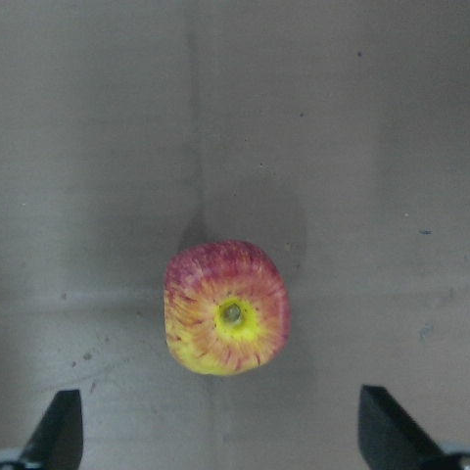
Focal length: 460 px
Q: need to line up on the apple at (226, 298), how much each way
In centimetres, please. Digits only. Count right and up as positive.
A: (0.8, 2.2)
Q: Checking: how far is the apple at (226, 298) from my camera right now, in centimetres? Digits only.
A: 21.9
